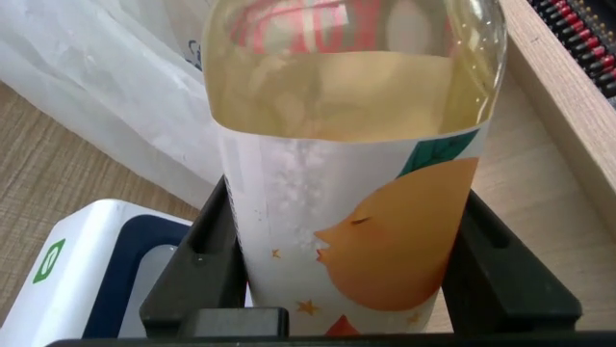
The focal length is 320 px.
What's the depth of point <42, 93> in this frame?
About 160 millimeters.
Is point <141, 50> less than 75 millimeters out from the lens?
No.
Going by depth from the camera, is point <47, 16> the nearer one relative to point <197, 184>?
Yes.
